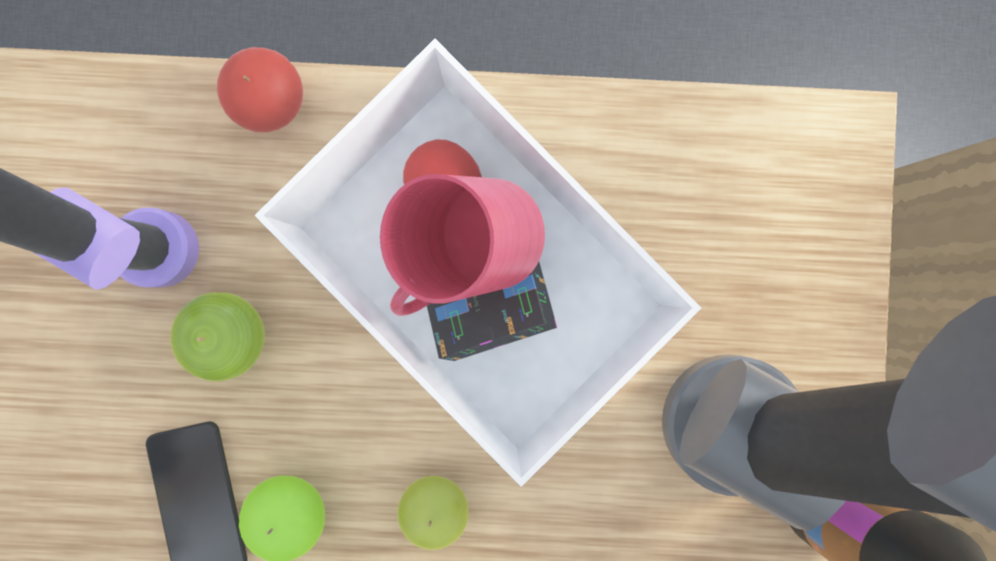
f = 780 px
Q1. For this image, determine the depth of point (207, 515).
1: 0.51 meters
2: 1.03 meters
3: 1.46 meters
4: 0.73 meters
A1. 4

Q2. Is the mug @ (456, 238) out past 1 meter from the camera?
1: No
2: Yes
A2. 1

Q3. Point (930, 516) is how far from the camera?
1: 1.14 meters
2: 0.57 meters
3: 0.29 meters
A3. 2

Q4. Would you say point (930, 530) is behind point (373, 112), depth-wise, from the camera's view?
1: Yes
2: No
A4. 2

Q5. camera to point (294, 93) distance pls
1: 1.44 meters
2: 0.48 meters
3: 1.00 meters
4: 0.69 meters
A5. 4

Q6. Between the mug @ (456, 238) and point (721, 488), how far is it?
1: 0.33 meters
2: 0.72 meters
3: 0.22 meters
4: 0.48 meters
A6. 1

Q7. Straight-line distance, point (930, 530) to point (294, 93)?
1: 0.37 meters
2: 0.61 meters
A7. 2

